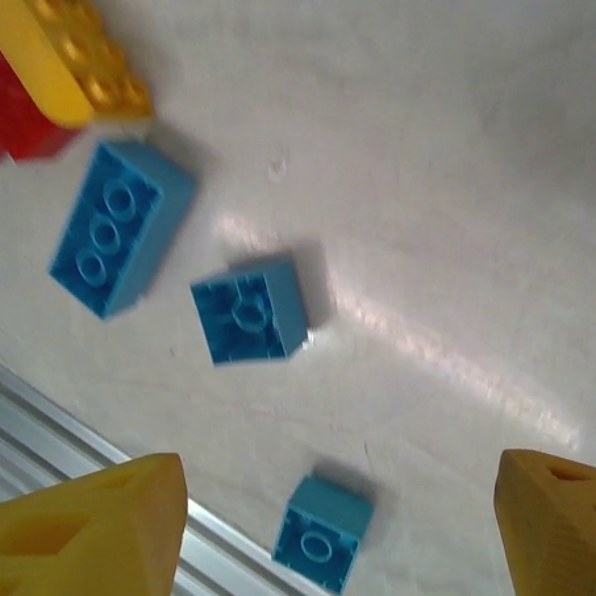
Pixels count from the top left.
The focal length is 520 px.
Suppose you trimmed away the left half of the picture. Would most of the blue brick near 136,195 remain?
No.

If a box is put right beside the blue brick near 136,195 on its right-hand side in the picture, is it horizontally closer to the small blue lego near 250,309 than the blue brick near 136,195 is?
Yes.

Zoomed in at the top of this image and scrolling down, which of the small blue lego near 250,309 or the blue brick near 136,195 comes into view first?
The blue brick.

